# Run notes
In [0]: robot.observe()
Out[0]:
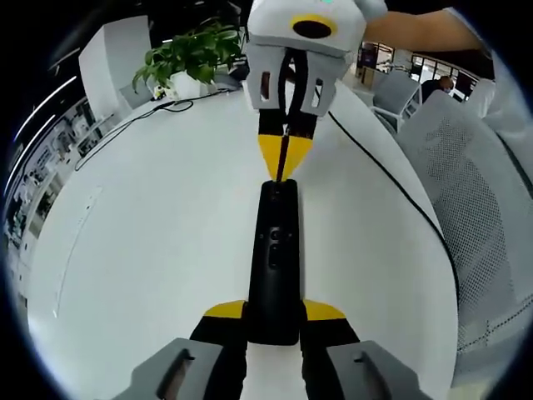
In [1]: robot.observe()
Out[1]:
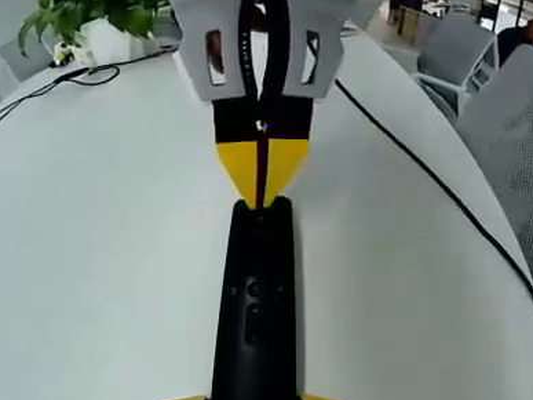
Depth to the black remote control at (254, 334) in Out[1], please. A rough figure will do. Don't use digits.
Fourteen centimetres
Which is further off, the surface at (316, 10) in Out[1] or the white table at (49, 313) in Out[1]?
The white table at (49, 313) in Out[1]
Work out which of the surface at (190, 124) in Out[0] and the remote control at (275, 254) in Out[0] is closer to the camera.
The remote control at (275, 254) in Out[0]
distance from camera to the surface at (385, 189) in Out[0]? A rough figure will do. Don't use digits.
Twenty centimetres
